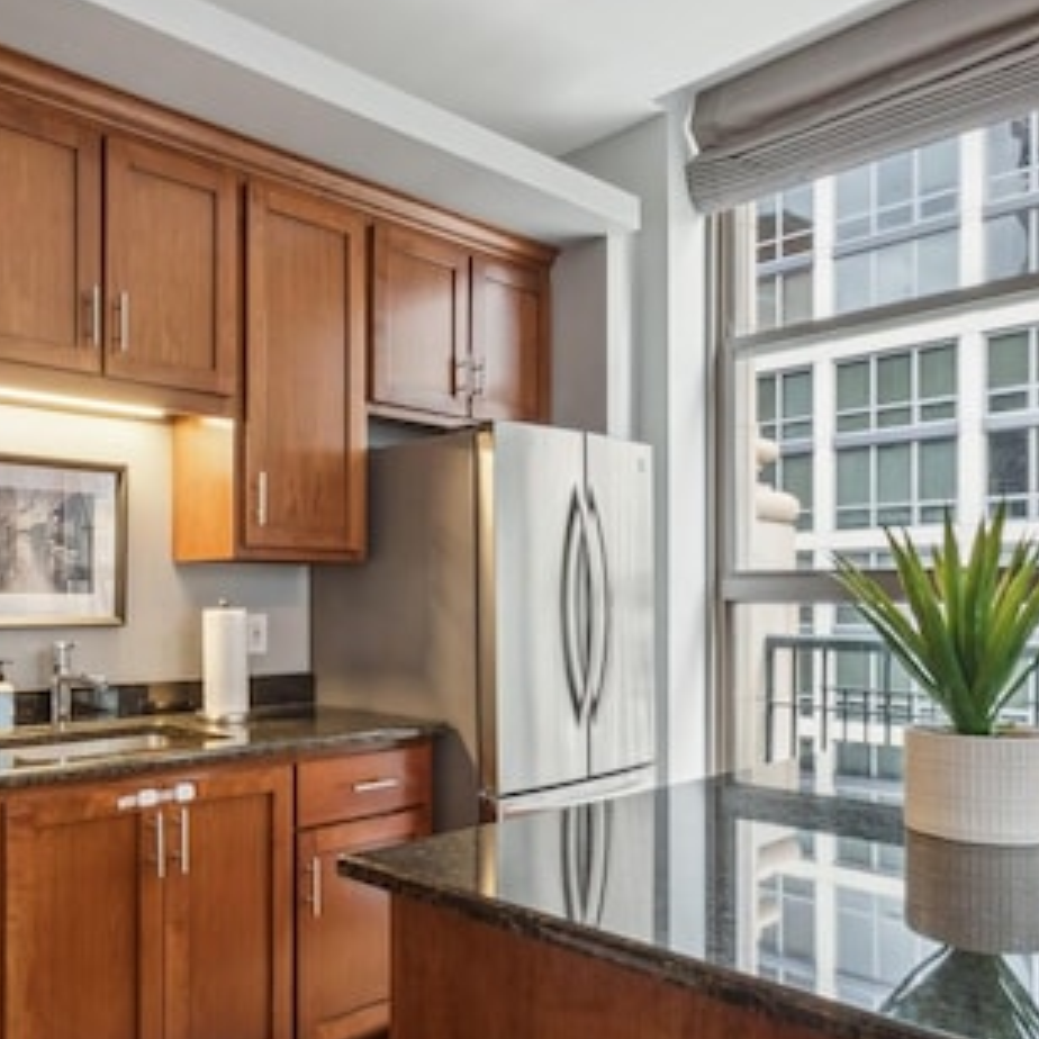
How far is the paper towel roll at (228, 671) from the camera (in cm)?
298.2
